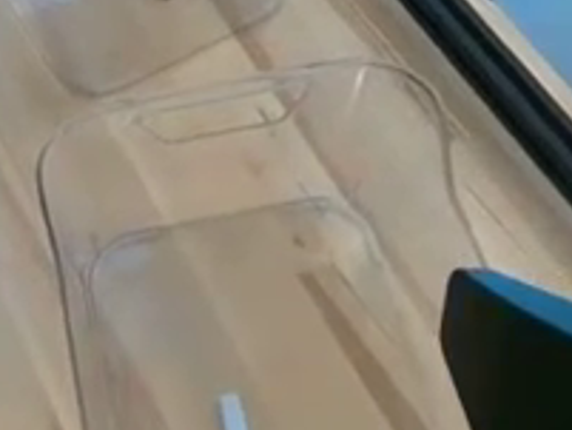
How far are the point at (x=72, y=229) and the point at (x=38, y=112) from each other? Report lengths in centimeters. roughly 7.5 centimeters
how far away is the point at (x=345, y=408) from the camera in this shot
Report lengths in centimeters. roughly 44.6 centimeters
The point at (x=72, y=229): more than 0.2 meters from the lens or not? yep
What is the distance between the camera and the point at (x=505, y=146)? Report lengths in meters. roughly 0.518 meters
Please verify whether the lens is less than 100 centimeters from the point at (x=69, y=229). yep
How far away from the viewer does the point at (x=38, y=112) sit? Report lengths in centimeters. roughly 49.7 centimeters
